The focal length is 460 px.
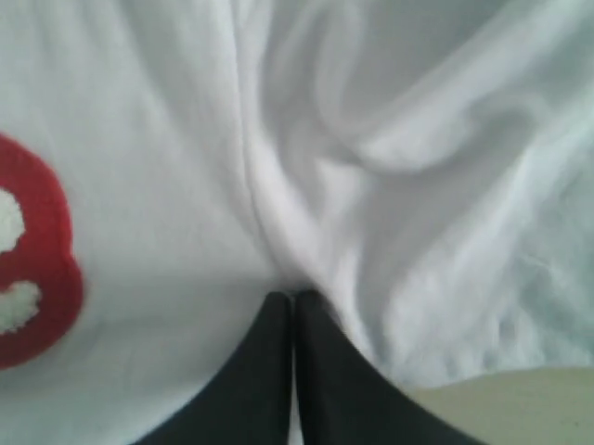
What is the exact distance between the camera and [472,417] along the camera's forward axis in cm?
13.5

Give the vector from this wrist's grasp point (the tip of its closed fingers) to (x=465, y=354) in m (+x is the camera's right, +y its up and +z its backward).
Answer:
(0.045, -0.008, -0.007)

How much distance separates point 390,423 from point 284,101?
0.079m

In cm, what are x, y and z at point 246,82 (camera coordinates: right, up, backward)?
(-1.2, 3.0, -11.4)

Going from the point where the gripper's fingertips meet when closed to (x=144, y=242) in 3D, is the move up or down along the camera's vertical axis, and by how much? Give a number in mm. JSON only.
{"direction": "up", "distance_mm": 24}

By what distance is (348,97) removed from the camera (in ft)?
0.378

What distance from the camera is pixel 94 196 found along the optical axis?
11.6 centimetres

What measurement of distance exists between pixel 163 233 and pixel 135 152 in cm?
2.1

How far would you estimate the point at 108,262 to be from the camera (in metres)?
0.119

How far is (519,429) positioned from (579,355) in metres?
0.029

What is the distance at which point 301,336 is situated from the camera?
10.1cm

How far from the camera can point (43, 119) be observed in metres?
0.113

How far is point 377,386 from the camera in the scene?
7.5 centimetres

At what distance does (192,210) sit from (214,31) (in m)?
0.044

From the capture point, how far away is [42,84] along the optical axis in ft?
0.367

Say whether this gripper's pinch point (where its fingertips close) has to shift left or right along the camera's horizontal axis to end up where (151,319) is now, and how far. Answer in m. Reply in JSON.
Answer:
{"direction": "left", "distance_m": 0.040}

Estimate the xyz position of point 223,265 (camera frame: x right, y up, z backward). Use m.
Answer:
(-0.019, -0.016, -0.120)

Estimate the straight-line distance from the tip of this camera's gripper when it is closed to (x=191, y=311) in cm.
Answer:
3.0

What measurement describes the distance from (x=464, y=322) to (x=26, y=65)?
130 millimetres

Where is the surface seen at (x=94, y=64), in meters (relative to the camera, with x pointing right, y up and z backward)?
(-0.049, 0.034, -0.112)

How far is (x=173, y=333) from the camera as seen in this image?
0.123 metres

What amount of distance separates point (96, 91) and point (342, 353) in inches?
3.31
